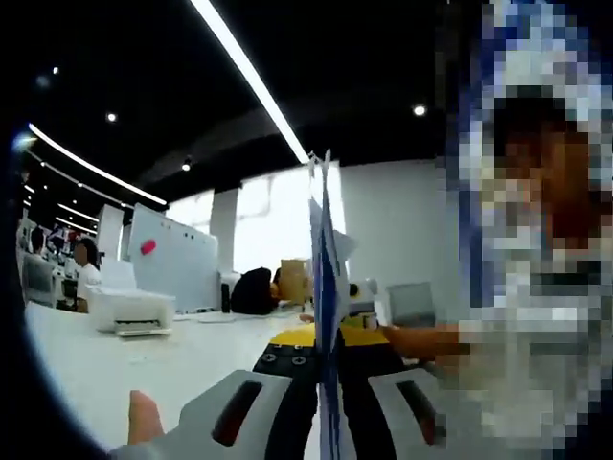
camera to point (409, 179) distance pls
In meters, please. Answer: 2.5
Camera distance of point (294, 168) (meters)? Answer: 3.1
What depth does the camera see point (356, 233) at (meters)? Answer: 2.5
